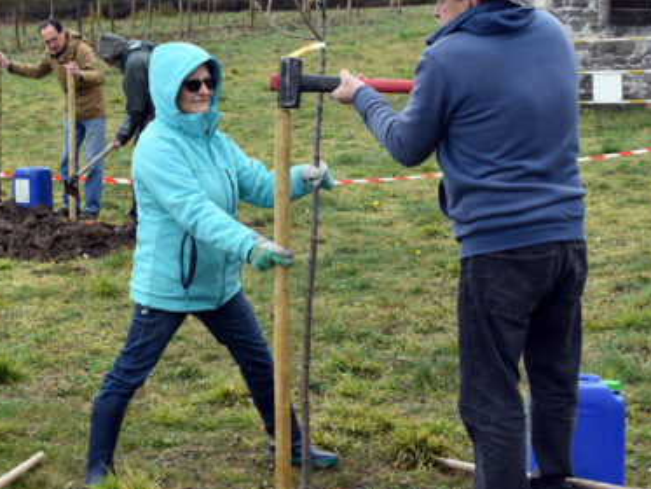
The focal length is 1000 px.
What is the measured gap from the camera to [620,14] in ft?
54.0

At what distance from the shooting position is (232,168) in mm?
4277

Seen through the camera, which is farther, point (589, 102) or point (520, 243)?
point (589, 102)

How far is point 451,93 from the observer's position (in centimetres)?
336

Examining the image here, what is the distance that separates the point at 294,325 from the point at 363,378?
0.95m

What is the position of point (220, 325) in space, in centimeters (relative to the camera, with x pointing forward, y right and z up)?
(432, -45, -35)

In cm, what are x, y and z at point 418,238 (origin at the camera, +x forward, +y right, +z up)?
(903, 81, 6)

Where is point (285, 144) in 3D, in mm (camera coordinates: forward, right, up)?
(3399, -137, 341)

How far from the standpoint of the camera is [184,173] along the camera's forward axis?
3928 mm

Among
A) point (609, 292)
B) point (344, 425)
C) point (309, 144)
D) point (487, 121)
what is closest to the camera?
point (487, 121)

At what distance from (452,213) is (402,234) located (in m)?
5.59

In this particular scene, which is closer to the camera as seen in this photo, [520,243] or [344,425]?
[520,243]

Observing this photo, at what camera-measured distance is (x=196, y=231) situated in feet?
12.5

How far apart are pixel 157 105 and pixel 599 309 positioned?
3.98m

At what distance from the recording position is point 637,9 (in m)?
16.4

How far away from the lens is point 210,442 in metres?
4.97

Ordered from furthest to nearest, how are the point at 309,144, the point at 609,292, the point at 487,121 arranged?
the point at 309,144
the point at 609,292
the point at 487,121

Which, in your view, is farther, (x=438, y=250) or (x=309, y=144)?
(x=309, y=144)

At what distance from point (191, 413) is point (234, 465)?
0.65m

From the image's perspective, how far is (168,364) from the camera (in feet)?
19.9

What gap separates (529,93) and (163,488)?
2.38m

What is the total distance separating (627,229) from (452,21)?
248 inches

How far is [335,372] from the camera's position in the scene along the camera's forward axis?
19.3 feet
